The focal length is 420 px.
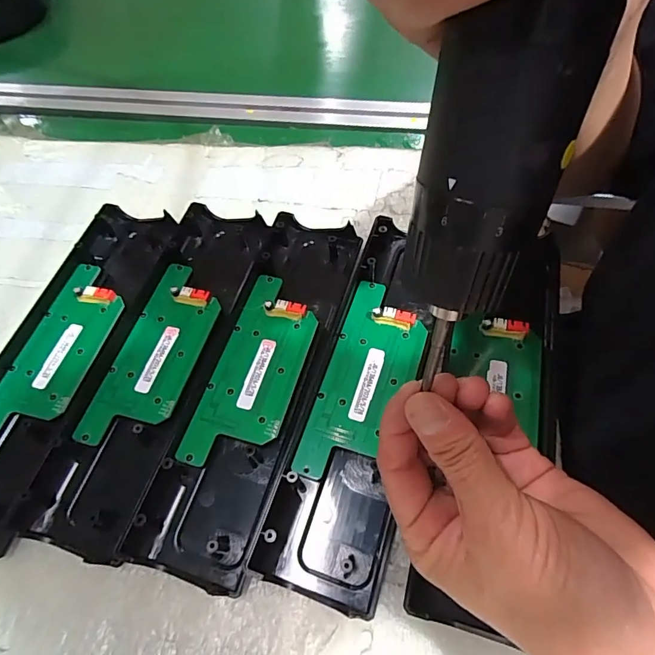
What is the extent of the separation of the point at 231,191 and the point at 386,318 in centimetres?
18.7

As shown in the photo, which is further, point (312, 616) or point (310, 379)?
point (310, 379)

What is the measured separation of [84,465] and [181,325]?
0.104m

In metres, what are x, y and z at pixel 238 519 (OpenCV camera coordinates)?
(-0.050, 0.109, 0.238)

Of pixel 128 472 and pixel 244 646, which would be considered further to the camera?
pixel 128 472

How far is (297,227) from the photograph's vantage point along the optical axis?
0.334 meters

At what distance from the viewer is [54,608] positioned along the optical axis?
22.4 cm

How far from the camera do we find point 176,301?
305mm

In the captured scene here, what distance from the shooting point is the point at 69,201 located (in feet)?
1.245

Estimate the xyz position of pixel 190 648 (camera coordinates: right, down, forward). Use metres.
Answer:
(-0.069, 0.162, 0.210)

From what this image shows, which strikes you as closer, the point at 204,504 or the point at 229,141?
the point at 204,504

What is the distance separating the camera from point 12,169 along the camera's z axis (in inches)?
16.08

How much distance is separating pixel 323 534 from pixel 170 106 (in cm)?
44.4

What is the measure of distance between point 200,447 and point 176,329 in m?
0.087

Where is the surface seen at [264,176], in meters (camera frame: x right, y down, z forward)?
(-0.055, -0.133, 0.376)

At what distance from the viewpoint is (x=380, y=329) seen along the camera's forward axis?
28.2 centimetres

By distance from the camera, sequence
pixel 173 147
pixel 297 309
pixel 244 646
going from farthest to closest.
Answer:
pixel 173 147 > pixel 297 309 > pixel 244 646

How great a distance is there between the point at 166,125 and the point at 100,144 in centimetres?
6.8

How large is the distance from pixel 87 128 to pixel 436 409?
0.486 m

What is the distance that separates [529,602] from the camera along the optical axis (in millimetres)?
129

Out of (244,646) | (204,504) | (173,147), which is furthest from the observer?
(173,147)

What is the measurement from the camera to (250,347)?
283mm

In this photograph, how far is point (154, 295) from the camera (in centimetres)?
30.9
